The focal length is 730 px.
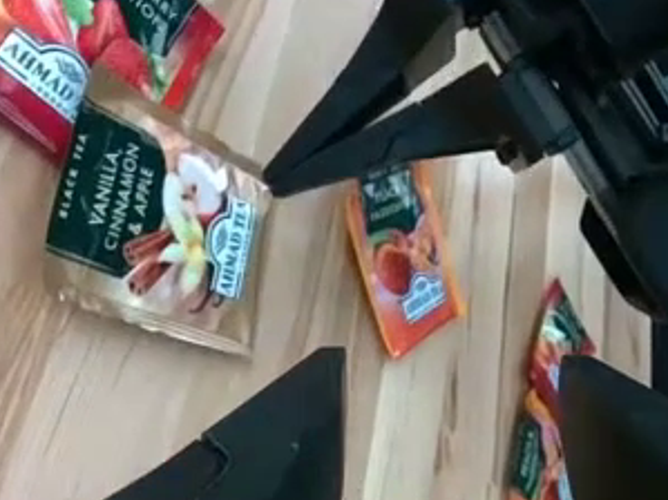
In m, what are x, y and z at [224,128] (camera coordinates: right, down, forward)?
(-0.036, -0.041, 0.249)

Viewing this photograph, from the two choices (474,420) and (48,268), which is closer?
(48,268)

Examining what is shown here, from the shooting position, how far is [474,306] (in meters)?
0.352

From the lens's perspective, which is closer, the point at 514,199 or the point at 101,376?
the point at 101,376

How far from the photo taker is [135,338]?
21.1cm

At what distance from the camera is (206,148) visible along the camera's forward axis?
0.234 m

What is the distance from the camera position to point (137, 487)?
0.065 metres

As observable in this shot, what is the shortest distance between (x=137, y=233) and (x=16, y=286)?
34 mm

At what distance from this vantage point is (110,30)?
214 mm

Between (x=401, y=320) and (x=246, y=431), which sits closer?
(x=246, y=431)

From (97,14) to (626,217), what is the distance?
0.156 metres

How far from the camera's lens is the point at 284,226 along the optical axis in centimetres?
26.2

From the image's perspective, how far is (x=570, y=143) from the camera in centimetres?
19.5

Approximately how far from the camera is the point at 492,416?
349 mm

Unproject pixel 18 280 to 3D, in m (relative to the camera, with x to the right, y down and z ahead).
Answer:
(-0.078, 0.008, 0.189)

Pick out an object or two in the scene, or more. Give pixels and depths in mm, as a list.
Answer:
- vanilla sachet (242, 190): 242 mm

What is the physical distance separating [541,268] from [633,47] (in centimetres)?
28.3

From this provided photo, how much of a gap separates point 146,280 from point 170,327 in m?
0.016
